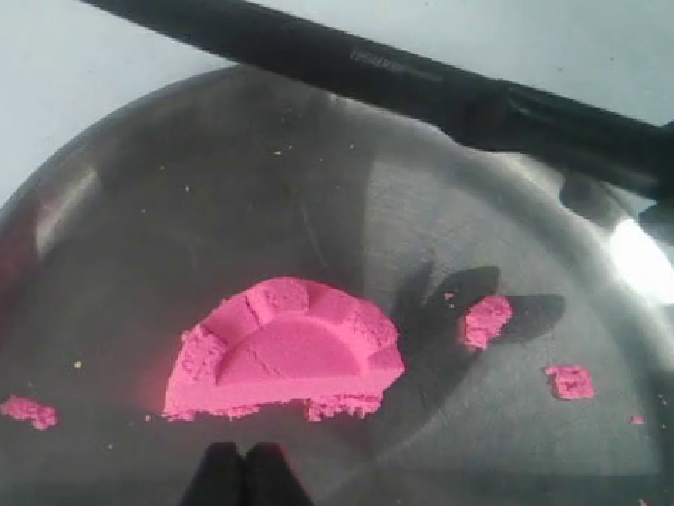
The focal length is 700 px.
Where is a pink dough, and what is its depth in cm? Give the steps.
Location: (290, 340)
Opposite edges: (181, 347), (398, 349)
Span in the image = √((398 − 181)² + (349 − 347)²) = 217 px
True span ≈ 6.1 cm
Distance = focal length × true span ÷ span in the image = 700 × 6.1 ÷ 217 = 19.7 cm
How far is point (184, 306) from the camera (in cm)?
21.5
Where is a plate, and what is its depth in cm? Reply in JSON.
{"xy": [484, 493], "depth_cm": 22.1}
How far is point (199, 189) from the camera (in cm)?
22.5
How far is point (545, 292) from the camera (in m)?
0.245
